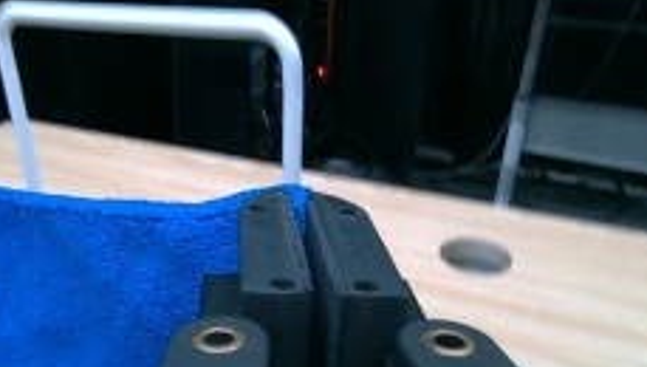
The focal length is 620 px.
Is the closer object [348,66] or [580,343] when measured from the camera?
[580,343]

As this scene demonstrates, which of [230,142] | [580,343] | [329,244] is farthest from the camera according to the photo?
[230,142]

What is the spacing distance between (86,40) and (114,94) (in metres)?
0.18

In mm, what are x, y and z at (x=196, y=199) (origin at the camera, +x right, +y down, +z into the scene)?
(-111, 13, 525)

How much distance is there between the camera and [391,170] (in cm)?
180.7

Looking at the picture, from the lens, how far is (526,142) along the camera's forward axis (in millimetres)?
1703

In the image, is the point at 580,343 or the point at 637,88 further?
the point at 637,88

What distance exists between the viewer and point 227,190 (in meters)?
0.54

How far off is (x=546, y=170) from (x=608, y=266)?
1.72m

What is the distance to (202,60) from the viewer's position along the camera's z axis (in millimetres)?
1691

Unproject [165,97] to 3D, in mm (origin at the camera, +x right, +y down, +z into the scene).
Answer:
(-479, -259, 1823)

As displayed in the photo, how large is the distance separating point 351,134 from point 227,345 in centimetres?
210.2

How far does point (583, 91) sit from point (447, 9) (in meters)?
0.47

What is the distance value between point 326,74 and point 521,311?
1.84m

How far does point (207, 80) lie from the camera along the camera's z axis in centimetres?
170.5

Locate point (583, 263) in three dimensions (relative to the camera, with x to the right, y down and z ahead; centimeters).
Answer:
(17.9, 5.7, 44.9)

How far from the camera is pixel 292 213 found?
4.21 inches

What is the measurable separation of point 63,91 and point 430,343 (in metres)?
1.58

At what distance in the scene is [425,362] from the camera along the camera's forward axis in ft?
0.22

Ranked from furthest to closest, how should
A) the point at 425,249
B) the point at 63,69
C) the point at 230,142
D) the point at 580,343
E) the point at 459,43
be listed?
the point at 459,43
the point at 230,142
the point at 63,69
the point at 425,249
the point at 580,343

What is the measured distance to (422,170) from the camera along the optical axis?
7.052 ft

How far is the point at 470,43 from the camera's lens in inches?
79.73
